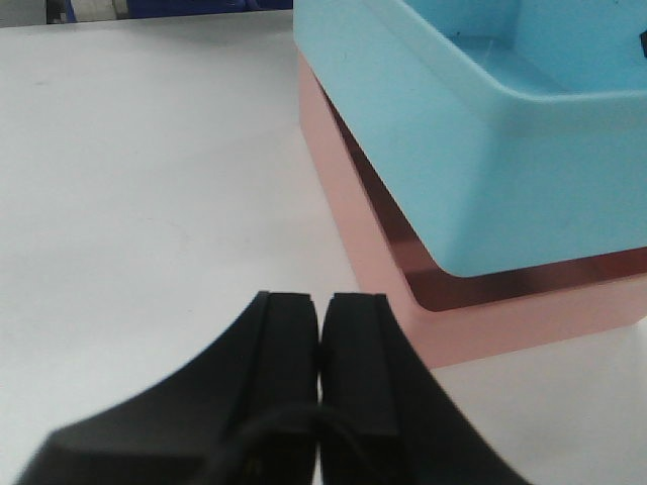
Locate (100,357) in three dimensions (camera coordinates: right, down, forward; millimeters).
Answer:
(-146, 95, 347)

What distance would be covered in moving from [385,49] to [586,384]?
287mm

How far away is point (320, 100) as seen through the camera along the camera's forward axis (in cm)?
41.4

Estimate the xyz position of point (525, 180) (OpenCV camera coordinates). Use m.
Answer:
(0.080, -0.015, 0.189)

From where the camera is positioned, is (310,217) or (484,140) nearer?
(484,140)

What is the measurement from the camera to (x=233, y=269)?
40.6 centimetres

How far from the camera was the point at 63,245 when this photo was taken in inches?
16.08

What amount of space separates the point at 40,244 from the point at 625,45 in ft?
1.53

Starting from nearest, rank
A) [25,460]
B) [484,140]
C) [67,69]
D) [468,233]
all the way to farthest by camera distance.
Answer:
1. [484,140]
2. [468,233]
3. [25,460]
4. [67,69]

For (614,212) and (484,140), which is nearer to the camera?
(484,140)

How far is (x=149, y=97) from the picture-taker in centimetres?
54.4

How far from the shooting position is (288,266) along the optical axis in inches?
16.18

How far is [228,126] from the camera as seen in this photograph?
0.52m

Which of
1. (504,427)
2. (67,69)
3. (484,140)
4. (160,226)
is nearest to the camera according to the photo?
(484,140)

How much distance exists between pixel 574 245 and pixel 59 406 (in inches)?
12.48

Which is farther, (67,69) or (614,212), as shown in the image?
(67,69)

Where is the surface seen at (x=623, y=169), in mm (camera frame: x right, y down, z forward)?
(121, -20, 197)

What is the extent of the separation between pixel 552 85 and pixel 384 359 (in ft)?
1.39

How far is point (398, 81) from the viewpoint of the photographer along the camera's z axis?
24.2cm

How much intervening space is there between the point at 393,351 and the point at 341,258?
33.0cm

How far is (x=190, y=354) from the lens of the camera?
1.112 ft

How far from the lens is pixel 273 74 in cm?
59.7

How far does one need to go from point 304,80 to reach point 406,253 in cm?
18.4
